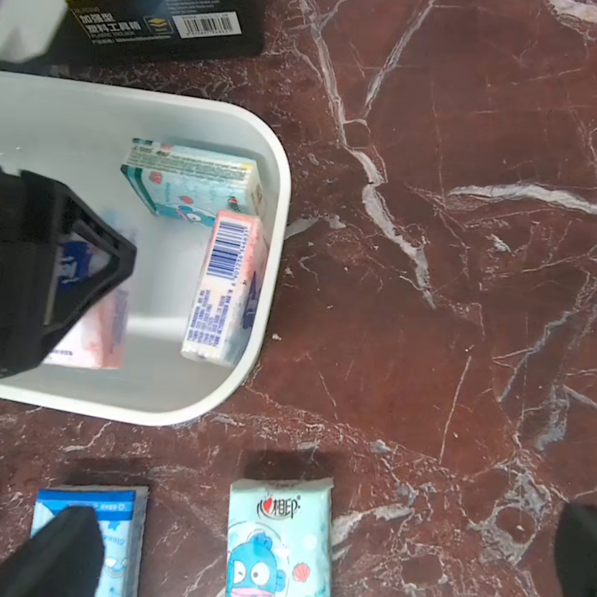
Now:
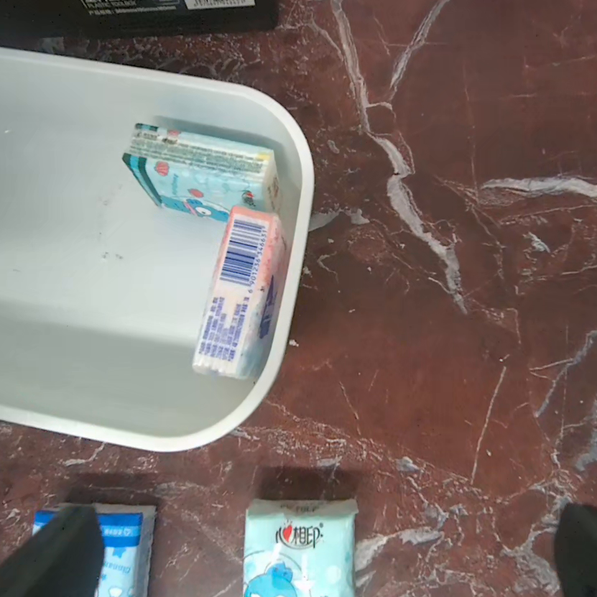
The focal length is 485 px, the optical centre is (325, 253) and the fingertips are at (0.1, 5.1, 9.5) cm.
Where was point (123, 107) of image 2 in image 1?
[122, 124]
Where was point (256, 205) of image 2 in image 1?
[240, 209]
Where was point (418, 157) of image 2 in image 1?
[390, 168]
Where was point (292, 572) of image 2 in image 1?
[271, 541]
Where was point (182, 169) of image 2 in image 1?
[174, 178]
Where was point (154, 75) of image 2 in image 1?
[150, 95]
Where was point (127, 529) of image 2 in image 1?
[121, 504]
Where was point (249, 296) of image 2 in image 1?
[233, 289]
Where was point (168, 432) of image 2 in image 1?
[158, 409]
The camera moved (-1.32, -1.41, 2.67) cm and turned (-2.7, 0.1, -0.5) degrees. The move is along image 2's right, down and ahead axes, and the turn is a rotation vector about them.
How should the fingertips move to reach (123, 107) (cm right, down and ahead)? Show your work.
Same point in image 1: (122, 124)
Lens distortion: small
Without the rotation = (122, 124) rotated by (2.7, -0.1, 0.5) degrees = (119, 97)
Shift in y = 97 - 107 = -10 px
Pixels from centre = 97 - 253 = -156 px
Depth = (focal length * move down - pixels from centre * move ahead) / shift = (485 * (-1.41) - (-156) * 2.67) / (-10) = (-683.85 - (-416.52)) / (-10) = -267.33 / (-10) = 26.7 cm
Right of the camera ~ -11.2 cm
Down from the camera ~ -7.5 cm
From the fingertips = (right, down, depth) - fingertips = (-11.2, -7.5, 26.7) - (0.1, 5.1, 9.5) = (-11.3, -12.6, 17.2) cm
Between the fingers? no
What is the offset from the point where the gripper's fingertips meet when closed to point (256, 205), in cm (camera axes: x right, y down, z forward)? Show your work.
Same point in image 1: (240, 209)
Lens distortion: small
Without the rotation = (240, 209) rotated by (2.7, -0.1, 0.5) degrees = (239, 185)
Shift in y = 185 - 205 = -20 px
Pixels from centre = 185 - 253 = -68 px
Depth = (focal length * move down - pixels from centre * move ahead) / shift = (485 * (-1.41) - (-68) * 2.67) / (-20) = (-683.85 - (-181.56)) / (-20) = -502.29 / (-20) = 25.1 cm
Right of the camera ~ -3.6 cm
Down from the camera ~ -2.3 cm
From the fingertips = (right, down, depth) - fingertips = (-3.6, -2.3, 25.1) - (0.1, 5.1, 9.5) = (-3.7, -7.4, 15.6) cm
Between the fingers? no
